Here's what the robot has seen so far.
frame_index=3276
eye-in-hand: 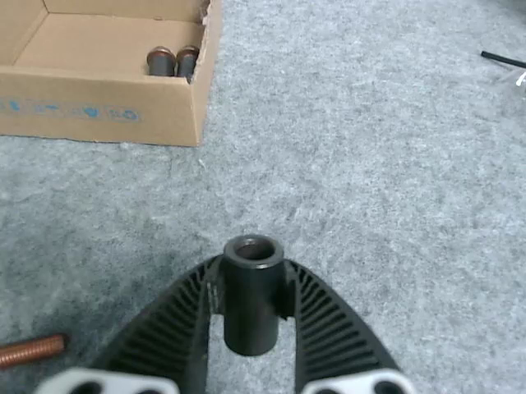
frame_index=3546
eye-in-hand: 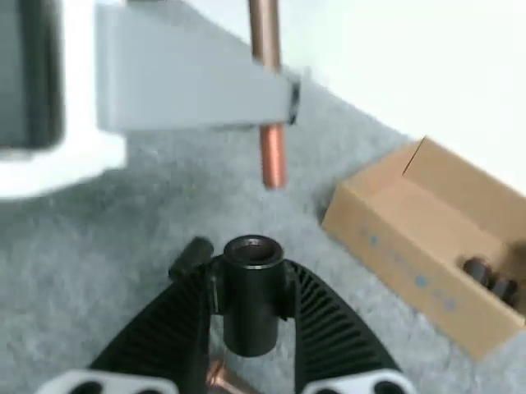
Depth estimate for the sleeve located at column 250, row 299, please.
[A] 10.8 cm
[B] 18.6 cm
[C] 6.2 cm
[A] 10.8 cm
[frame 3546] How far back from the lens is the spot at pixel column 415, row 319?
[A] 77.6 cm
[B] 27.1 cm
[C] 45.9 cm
[B] 27.1 cm
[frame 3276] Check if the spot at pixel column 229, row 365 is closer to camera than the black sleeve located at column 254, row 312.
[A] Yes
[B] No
[B] No
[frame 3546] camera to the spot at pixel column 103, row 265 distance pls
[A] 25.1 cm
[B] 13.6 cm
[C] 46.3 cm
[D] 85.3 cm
[A] 25.1 cm
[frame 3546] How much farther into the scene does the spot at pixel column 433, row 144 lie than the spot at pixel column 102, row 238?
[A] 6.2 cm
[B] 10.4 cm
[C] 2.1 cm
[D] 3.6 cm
[B] 10.4 cm
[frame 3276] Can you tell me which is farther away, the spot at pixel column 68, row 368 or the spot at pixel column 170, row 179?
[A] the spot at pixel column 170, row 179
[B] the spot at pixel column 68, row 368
[A] the spot at pixel column 170, row 179
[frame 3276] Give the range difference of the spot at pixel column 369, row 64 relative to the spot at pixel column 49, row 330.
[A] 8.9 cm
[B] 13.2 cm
[B] 13.2 cm
